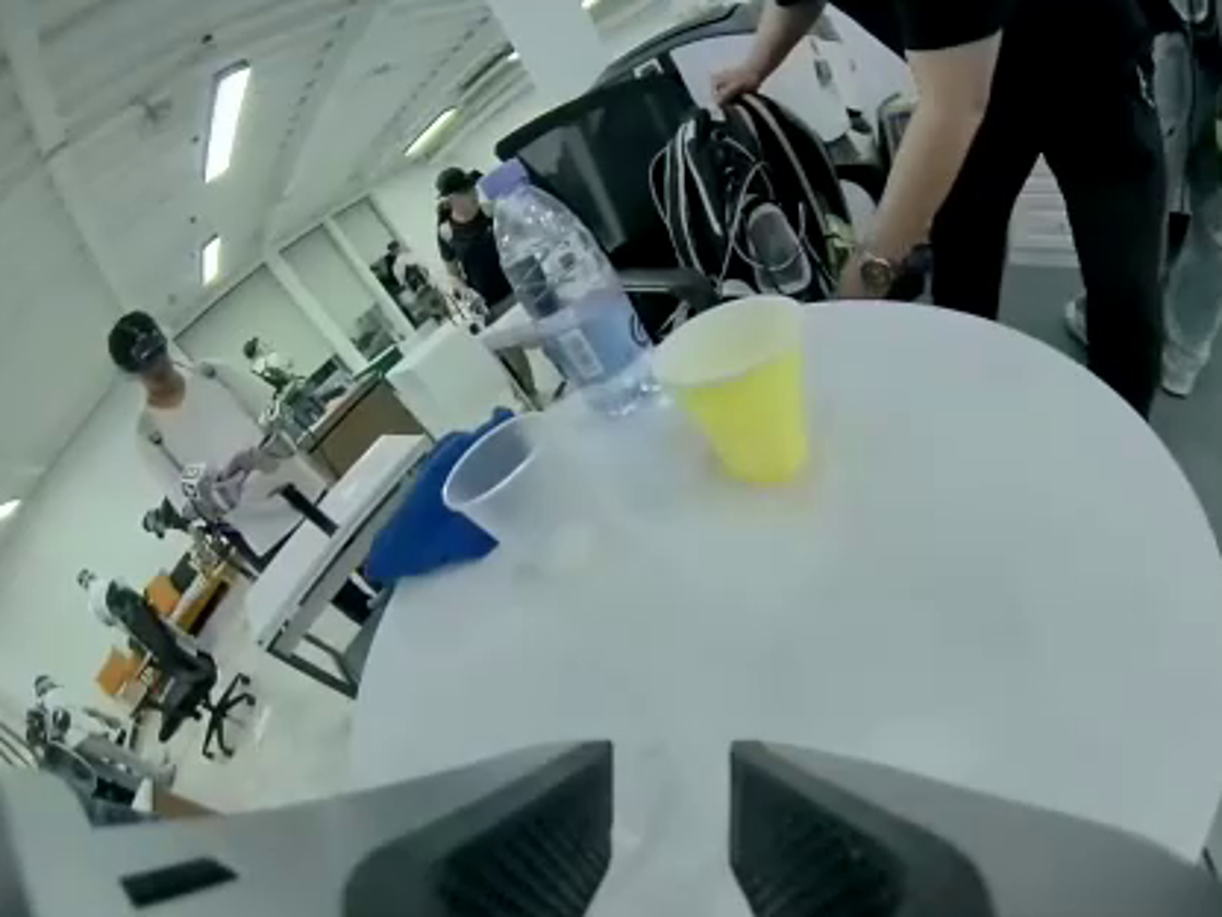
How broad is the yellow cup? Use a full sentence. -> A grasp on the yellow cup requires a jaw opening of about 6.0 cm.
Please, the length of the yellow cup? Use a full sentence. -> Measured end to end, the yellow cup is approximately 8.9 cm.
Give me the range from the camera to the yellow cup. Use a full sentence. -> The camera's distance to the yellow cup comes out to 18.3 cm.
